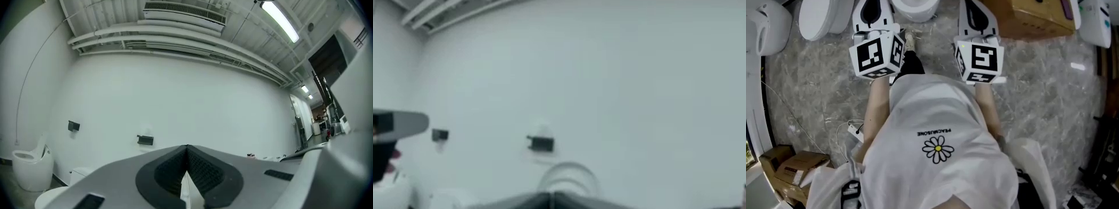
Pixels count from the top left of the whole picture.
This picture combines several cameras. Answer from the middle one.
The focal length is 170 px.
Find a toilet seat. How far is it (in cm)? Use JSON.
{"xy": [571, 167], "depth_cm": 90.1}
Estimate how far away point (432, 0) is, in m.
1.609
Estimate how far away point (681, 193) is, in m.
0.787
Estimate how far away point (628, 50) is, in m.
1.109
